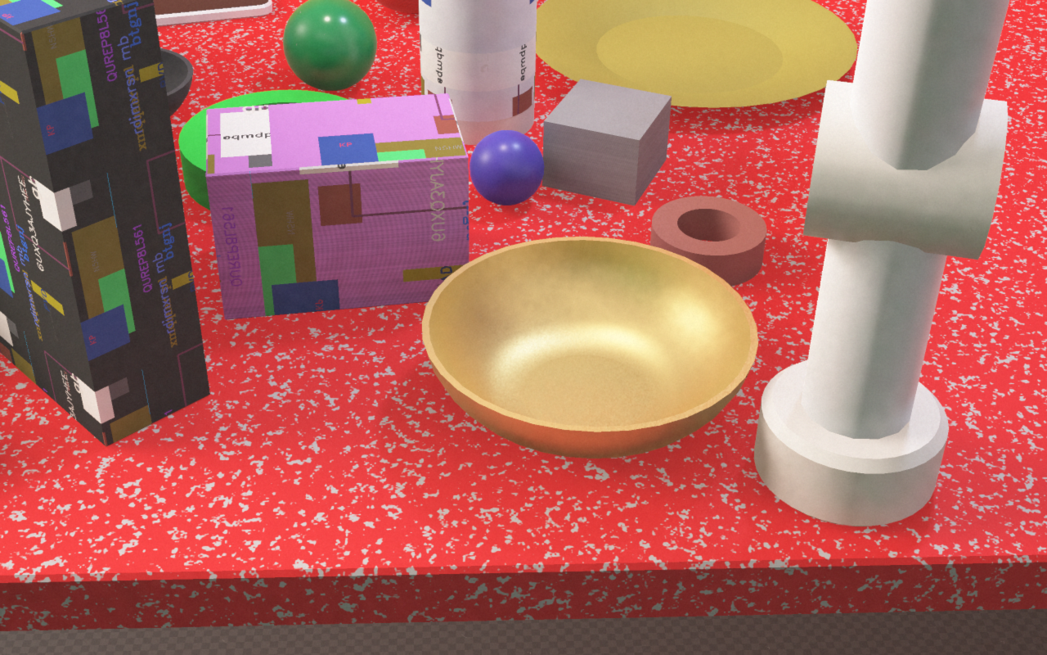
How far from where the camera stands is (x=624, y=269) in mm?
647

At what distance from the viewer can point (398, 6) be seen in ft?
3.07

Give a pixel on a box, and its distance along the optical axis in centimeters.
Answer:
(336,203), 63.3 centimeters

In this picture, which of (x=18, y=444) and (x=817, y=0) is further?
(x=817, y=0)

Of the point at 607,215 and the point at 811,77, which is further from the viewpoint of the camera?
the point at 811,77

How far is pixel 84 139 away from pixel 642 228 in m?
0.32

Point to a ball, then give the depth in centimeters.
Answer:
(506,167), 72.3 centimeters

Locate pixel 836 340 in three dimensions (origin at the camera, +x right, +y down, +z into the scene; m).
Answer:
(0.117, 0.005, 0.522)

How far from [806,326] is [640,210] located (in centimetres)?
12.8

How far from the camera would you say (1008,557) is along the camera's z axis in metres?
0.54

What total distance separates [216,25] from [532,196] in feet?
1.01

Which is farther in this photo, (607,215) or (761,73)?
(761,73)

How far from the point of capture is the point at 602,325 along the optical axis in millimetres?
645

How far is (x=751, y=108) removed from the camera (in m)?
0.85

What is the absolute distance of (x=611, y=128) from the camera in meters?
0.74

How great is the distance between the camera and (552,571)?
531mm

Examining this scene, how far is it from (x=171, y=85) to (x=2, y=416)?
299mm

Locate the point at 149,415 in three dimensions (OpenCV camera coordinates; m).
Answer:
(-0.159, 0.037, 0.591)

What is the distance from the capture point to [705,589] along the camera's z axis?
0.54m
